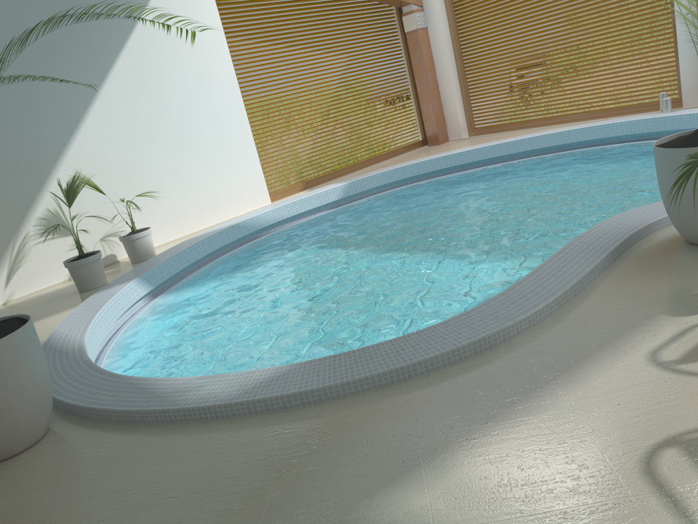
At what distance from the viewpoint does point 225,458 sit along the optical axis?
106 inches

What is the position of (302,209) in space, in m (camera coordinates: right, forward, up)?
(-0.69, 9.03, 0.79)

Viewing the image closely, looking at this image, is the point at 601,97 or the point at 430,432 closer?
the point at 430,432

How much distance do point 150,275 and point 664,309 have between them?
205 inches

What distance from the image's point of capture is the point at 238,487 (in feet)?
8.09

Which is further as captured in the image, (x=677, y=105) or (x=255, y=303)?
(x=677, y=105)

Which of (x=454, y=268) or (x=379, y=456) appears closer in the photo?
(x=379, y=456)

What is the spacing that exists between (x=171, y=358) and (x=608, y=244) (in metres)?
3.35

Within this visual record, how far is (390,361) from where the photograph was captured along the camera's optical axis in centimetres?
305

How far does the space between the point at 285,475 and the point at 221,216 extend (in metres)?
6.91

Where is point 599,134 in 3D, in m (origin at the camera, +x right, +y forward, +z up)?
(3.72, 8.98, 1.90)

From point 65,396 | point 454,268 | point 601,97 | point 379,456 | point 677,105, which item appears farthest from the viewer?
point 601,97

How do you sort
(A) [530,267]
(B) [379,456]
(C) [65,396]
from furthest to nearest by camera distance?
(A) [530,267] → (C) [65,396] → (B) [379,456]

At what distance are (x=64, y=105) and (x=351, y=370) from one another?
20.2 feet

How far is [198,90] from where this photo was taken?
8676 millimetres

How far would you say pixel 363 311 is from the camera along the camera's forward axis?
4.80 m

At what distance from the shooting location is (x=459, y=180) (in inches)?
362

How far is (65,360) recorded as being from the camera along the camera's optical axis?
431 cm

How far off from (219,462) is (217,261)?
5.31 meters

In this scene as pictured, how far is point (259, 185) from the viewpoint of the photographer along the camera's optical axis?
9440 millimetres

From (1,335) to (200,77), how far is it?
249 inches

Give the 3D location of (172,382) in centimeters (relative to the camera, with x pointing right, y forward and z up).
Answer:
(-101, 347, -69)

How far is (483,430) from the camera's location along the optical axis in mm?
2435
